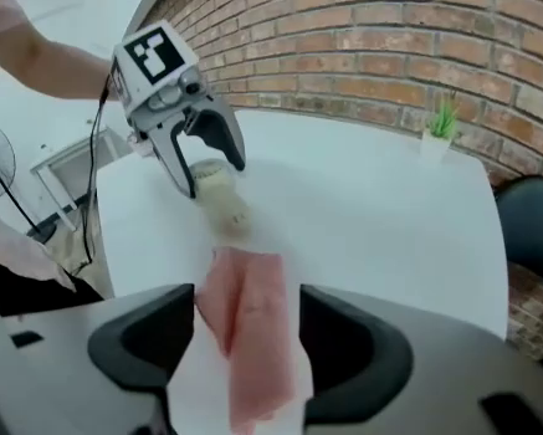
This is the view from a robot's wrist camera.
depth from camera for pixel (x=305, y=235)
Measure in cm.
20.6
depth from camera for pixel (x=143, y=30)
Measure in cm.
10.0
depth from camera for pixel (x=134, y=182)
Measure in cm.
32.5
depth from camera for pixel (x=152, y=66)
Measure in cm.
12.3
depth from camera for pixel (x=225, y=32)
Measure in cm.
49.6
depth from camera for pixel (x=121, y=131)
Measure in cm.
156.1
